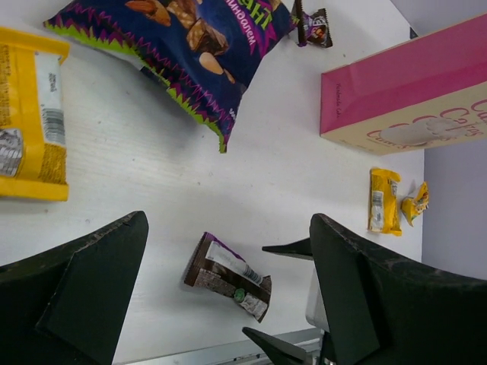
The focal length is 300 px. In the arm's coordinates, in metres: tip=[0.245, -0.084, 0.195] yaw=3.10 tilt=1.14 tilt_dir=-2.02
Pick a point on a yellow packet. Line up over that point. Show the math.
Yellow packet: at (33, 146)
Spot straight below the gripper: (111, 216)
Offset right in the image ≈ -0.069 m
Offset up in the image ≈ 0.051 m
Image right, in the arm's axes = (cos(yaw), sin(yaw)) = (cos(3.10), sin(3.10)) = (-0.999, 0.042)
Image up, in the arm's axes = (-sin(yaw), cos(yaw)) = (-0.042, -0.999)
Move = offset right × image right + offset up × image up = -0.069 × (-0.999, 0.042) + 0.051 × (-0.042, -0.999) = (0.067, -0.054) m
Target = tip + move = (0.245, -0.084) + (0.067, -0.054) = (0.312, -0.138) m
Distance to move = √(0.067² + (-0.054)²) = 0.086 m
Lined up to begin with (within 0.02 m)? 0.086 ≥ 0.02, so no
